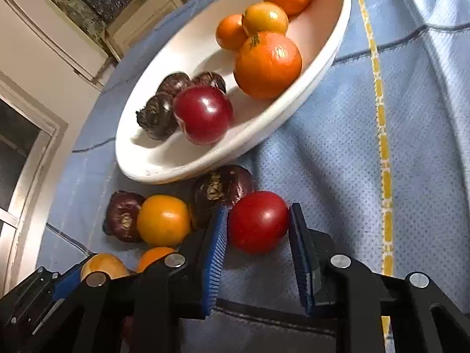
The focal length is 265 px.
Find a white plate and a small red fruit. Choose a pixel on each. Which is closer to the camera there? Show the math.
White plate: at (188, 54), depth ≈ 30.8 cm
Small red fruit: at (259, 224), depth ≈ 11.6 cm
Compare the depths: 11.6 < 30.8
Closer to the camera: small red fruit
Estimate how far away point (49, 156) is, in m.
1.03
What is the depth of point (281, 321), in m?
0.11
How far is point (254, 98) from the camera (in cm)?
19.2
